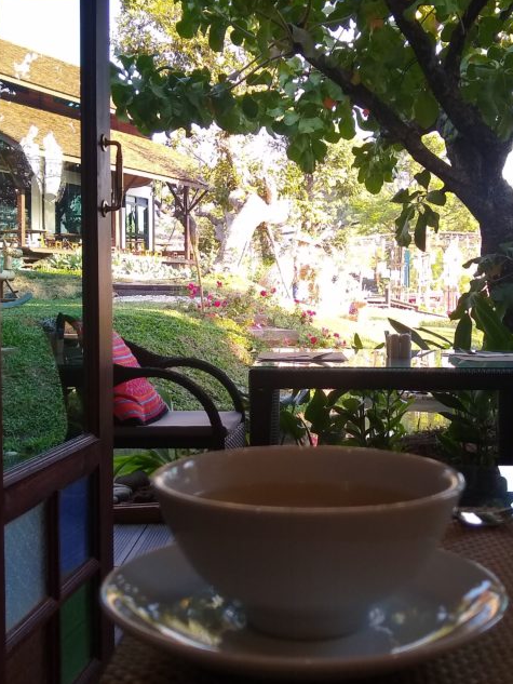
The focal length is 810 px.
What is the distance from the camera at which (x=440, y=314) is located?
10.4 metres

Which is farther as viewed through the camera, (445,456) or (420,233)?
(420,233)

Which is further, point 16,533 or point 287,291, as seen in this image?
point 287,291

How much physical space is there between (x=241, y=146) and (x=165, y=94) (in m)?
6.94

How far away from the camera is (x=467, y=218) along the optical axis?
13.0 metres

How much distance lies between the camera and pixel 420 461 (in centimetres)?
38

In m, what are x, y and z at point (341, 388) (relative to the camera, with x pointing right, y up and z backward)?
(0.28, -0.15, -2.65)

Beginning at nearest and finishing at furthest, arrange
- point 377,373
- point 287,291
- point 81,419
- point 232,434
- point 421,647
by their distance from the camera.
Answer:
point 421,647, point 81,419, point 377,373, point 232,434, point 287,291

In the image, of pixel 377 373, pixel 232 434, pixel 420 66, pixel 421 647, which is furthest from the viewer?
pixel 420 66

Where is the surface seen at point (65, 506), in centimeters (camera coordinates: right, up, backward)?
(-35, -30, -151)

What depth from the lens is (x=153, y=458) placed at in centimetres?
400

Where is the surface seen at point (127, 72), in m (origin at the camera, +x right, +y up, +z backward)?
(-0.65, 1.36, -4.19)

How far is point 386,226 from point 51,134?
36.5 ft

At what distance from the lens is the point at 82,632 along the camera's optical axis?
5.30 feet

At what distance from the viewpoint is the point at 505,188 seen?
454cm

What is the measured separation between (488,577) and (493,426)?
3194mm

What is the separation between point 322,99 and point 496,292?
138cm

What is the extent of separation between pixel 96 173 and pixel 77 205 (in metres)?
0.10

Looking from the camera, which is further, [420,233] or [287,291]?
[287,291]

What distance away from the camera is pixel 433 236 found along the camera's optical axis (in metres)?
9.69

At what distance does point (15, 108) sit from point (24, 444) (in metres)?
0.53

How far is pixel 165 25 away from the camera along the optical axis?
977 centimetres

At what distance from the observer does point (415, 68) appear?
14.1 ft
